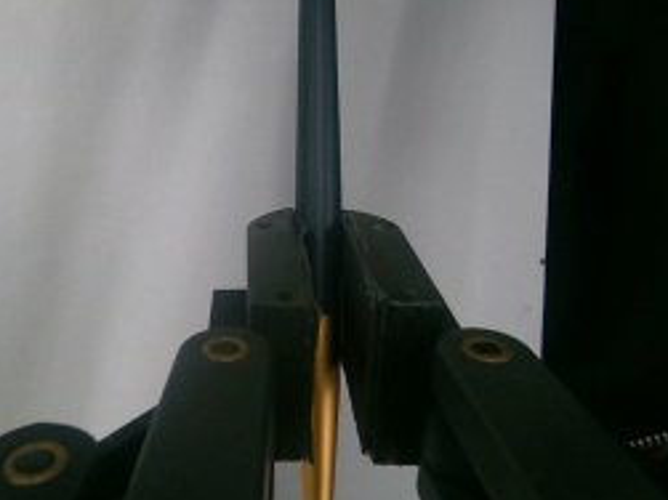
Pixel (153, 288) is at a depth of 16 centimeters.
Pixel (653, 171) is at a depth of 23 centimeters.
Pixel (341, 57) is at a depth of 20 centimeters.
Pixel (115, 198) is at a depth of 16 centimeters.
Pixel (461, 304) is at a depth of 20 centimeters.
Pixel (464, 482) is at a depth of 7 centimeters.
